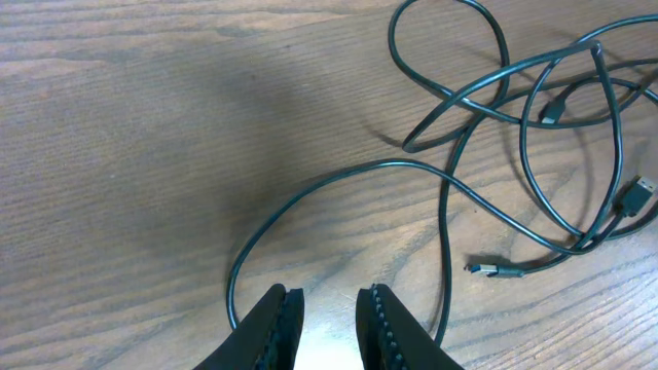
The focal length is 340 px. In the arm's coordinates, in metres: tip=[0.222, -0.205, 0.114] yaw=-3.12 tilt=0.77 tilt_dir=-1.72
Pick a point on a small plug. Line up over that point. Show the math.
Small plug: at (641, 189)
Spot straight below the gripper: (297, 295)
Gap right in the image ≈ 0.268 m
Gap up in the image ≈ 0.080 m
Image right, in the arm's axes = (cos(yaw), sin(yaw)) = (cos(-3.12), sin(-3.12)) = (-1.000, -0.022)
Image up, in the arm's axes = (-sin(yaw), cos(yaw)) = (0.022, -1.000)
Move = gap right × image right + gap up × image up = 0.268 × (-1.000, -0.022) + 0.080 × (0.022, -1.000) = (-0.266, -0.086) m
New position = tip + move = (0.222, -0.205) + (-0.266, -0.086) = (-0.044, -0.291) m
Distance to move = √((-0.266)² + (-0.086)²) = 0.280 m
Lined up to begin with (within 0.02 m)? 0.280 ≥ 0.02, so no
